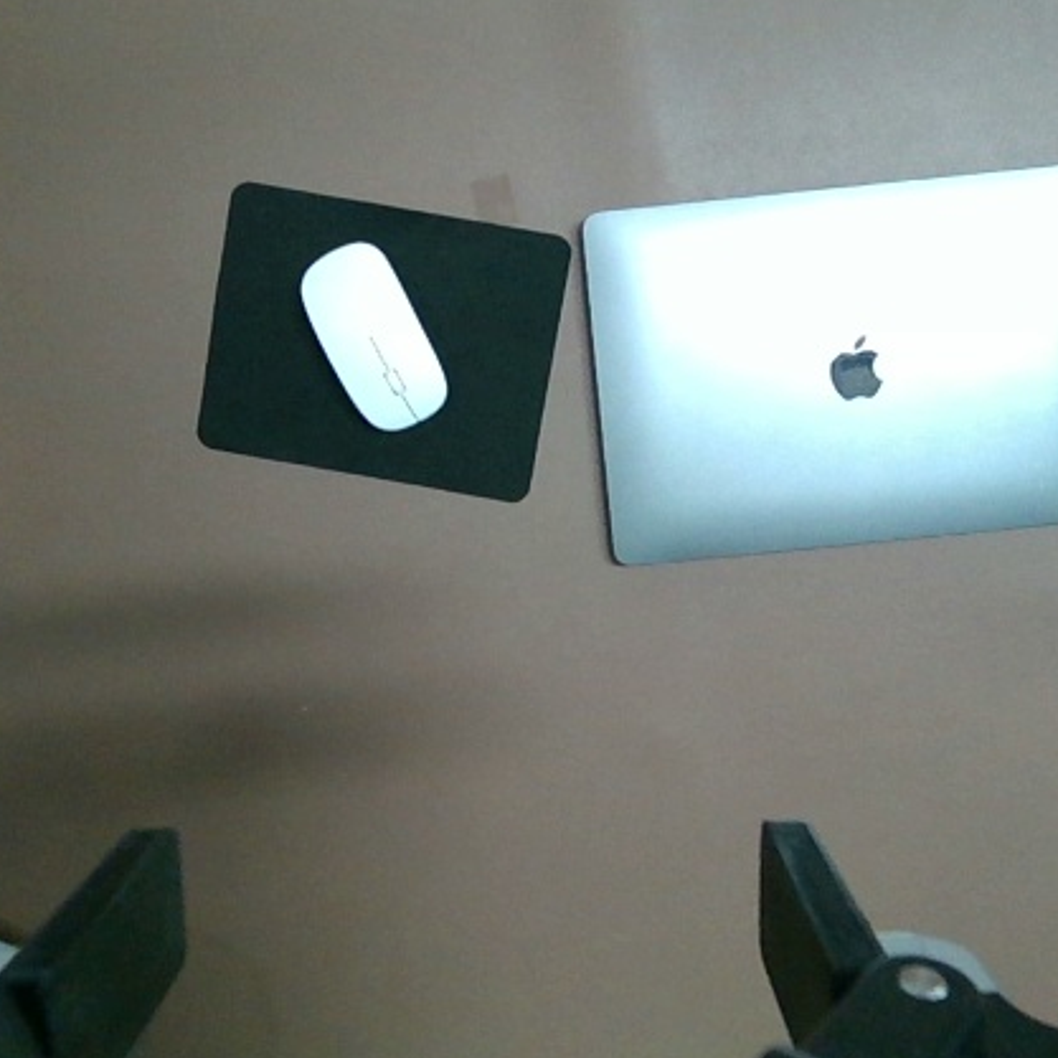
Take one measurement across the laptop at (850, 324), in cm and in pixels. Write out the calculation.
True size ≈ 20.8 cm
Endpoints: (837, 190), (872, 539)
Size in the image = √((872 − 837)² + (539 − 190)²) = 351 px
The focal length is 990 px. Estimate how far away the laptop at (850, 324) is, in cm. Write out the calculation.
Depth = focal length × true size / size in the image = 990 × 20.8 / 351 = 58.7 cm
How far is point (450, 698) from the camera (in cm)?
61.8
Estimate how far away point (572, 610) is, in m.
0.610
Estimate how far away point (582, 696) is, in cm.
61.5
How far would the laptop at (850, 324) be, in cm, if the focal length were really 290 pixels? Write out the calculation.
Depth = focal length × true size / size in the image = 290 × 20.8 / 351 = 17.2 cm
